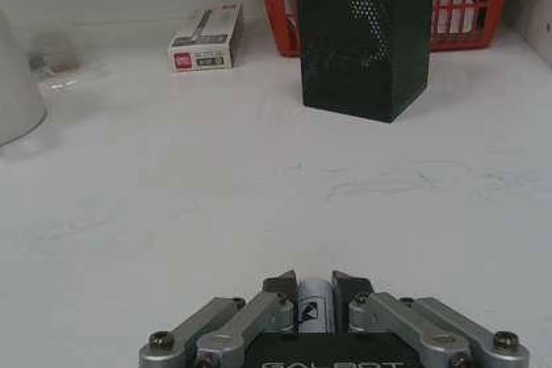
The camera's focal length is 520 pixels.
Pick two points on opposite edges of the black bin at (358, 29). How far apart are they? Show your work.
Actual size: about 9.2 cm
Edges: (300, 29), (429, 29)
Size in the image = 429 - 300 = 129 px
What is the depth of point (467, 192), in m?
0.280
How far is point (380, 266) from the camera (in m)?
0.237
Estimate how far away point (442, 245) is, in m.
0.245
